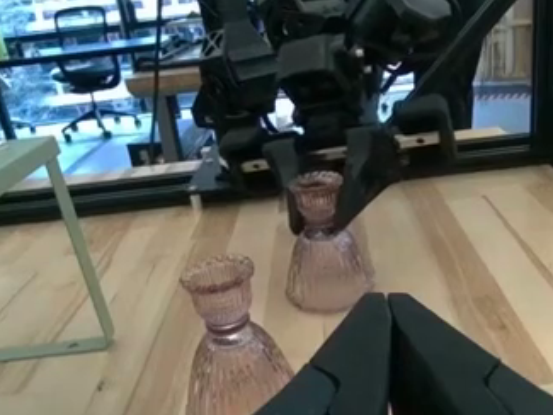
Can you estimate how far the spot at 72,376 is from the spot at 252,220? I need it in centimeters. No need to be exact. Format: JSON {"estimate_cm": 27}
Ranking the spot at 416,364 and the spot at 17,147 by distance from the camera, which comes out farther? Format: JSON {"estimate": "spot at 17,147"}
Report the depth value at the spot at 38,108. I need it in centimeters. No need to be exact. Format: JSON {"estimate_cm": 429}
Which is closer to the camera if you compare the spot at 252,220 and the spot at 72,376? Format: JSON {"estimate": "spot at 72,376"}
